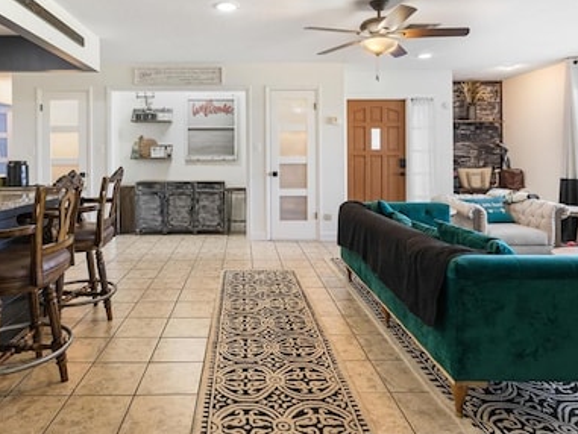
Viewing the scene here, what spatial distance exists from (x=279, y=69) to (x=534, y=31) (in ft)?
9.77

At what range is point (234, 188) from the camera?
6933mm

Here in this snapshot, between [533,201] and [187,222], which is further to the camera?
[187,222]

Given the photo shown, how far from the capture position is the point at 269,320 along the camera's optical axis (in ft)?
10.3

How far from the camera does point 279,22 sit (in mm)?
4049

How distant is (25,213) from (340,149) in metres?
4.35

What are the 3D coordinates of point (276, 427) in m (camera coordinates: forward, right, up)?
(1.95, -0.07, -0.88)

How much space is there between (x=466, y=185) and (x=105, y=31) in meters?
6.00

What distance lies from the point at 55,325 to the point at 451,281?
192 cm

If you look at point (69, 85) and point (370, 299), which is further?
point (69, 85)

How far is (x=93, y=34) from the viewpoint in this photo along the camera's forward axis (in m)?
4.19

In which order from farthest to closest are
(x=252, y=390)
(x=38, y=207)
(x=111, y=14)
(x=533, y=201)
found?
1. (x=533, y=201)
2. (x=111, y=14)
3. (x=252, y=390)
4. (x=38, y=207)

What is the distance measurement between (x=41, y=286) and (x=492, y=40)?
5.24 m

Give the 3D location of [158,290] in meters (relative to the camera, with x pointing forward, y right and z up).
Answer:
(3.80, -1.17, -0.64)

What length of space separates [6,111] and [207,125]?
3499 mm

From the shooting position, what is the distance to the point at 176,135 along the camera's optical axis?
6.93 meters

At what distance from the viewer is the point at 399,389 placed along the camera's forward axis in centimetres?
233

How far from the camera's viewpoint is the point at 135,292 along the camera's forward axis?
373 cm

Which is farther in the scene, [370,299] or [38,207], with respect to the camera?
[370,299]

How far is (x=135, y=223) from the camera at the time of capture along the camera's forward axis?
21.2ft

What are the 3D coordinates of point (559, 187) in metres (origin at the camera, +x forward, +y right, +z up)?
(6.77, 3.86, 0.47)

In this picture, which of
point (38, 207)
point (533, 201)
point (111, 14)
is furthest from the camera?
point (533, 201)

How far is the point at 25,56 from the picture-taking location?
160 inches
